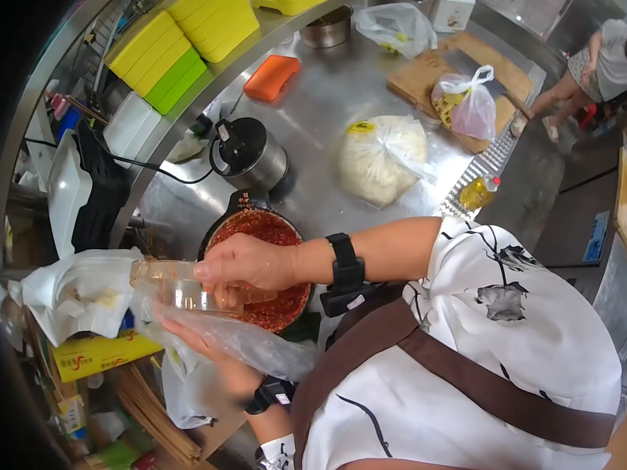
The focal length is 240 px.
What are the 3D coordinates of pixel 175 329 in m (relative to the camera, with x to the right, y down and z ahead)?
(-0.193, 0.124, 0.272)

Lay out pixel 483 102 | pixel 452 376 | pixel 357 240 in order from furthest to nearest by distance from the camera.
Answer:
pixel 483 102 > pixel 357 240 > pixel 452 376

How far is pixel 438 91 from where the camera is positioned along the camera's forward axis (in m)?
0.474

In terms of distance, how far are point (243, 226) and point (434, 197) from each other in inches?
17.68

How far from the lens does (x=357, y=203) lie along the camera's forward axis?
0.560 metres

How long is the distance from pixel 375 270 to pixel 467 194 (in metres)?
1.294

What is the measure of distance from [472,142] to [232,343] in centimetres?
66.8

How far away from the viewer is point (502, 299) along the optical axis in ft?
0.416

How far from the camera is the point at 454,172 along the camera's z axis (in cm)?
52.8

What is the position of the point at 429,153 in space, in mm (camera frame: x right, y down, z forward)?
(284, -208, 531)

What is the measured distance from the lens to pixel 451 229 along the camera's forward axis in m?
0.245

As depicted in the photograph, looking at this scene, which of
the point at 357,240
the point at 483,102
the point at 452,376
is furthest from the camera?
the point at 483,102

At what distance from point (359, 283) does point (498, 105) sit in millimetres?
711

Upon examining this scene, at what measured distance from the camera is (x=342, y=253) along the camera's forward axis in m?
0.267

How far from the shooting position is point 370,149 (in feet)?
1.605

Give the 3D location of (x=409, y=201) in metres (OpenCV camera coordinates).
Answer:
(0.223, -0.081, 0.533)

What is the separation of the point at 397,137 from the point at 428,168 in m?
0.104

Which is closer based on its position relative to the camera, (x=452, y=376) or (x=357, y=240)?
(x=452, y=376)

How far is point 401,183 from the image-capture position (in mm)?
483

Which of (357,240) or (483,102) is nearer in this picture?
(357,240)

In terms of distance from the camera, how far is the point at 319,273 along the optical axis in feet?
0.873

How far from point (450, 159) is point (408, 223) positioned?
1.290ft
